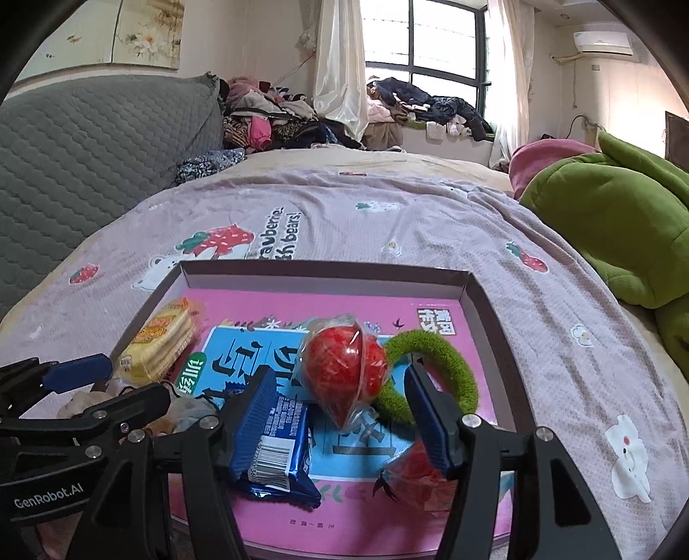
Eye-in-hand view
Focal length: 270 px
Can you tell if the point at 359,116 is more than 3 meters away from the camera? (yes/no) no
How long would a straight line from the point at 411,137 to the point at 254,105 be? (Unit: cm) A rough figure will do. 150 centimeters
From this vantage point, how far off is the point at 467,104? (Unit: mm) 2041 millimeters
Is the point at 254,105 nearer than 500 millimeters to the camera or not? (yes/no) no
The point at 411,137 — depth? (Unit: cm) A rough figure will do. 208 centimeters
